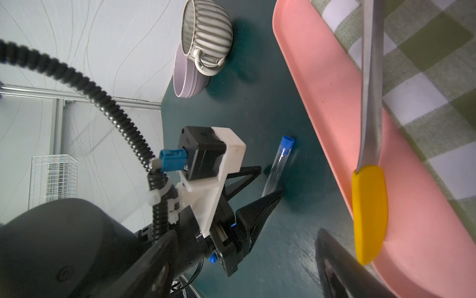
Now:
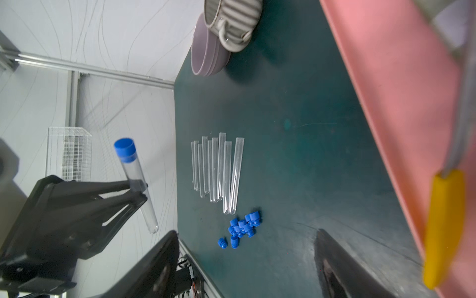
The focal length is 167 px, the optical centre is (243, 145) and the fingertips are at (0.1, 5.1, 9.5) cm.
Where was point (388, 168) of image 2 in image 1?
[331, 169]
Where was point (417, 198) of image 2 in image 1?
[352, 191]
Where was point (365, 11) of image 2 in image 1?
[307, 43]
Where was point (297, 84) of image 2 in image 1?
[265, 101]
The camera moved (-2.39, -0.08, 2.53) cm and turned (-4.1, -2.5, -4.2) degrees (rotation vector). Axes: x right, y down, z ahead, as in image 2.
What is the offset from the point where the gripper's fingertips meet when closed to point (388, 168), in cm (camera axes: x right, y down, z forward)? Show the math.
Same point in image 1: (331, 169)
Lens distortion: small
Without the rotation = (331, 169) rotated by (4.1, 2.5, 4.2) degrees = (338, 164)
Disparity in x = 338 - 388 = -50 px
Pixels from centre = 338 - 243 = 95 px
Depth = (focal length * move right - pixels from centre * move ahead) / disparity = (167 * (-2.39) - 95 * 2.53) / (-50) = (-399.13 - 240.35) / (-50) = -639.48 / (-50) = 12.8 cm
Right of the camera = (x - centre x) * depth / focal length = (388 - 243) * 12.8 / 167 = 11.1 cm
Down from the camera = (y - centre y) * depth / focal length = (168 - 145) * 12.8 / 167 = 1.8 cm
Offset = (right, down, depth) - fingertips = (11.1, 1.8, 12.8) - (0.1, 5.1, 9.5) = (11.0, -3.3, 3.3) cm
Between the fingers? no
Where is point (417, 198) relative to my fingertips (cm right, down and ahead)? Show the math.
Same point in image 1: (352, 191)
Lens distortion: small
Without the rotation = (352, 191) rotated by (4.1, 2.5, 4.2) degrees = (357, 188)
Disparity in x = 357 - 417 = -60 px
Pixels from centre = 357 - 243 = 114 px
Depth = (focal length * move right - pixels from centre * move ahead) / disparity = (167 * (-2.39) - 114 * 2.53) / (-60) = (-399.13 - 288.42) / (-60) = -687.55 / (-60) = 11.5 cm
Right of the camera ~ 12.0 cm
Down from the camera ~ 3.4 cm
Offset = (right, down, depth) - fingertips = (12.0, 3.4, 11.5) - (0.1, 5.1, 9.5) = (11.9, -1.7, 2.0) cm
Between the fingers? no
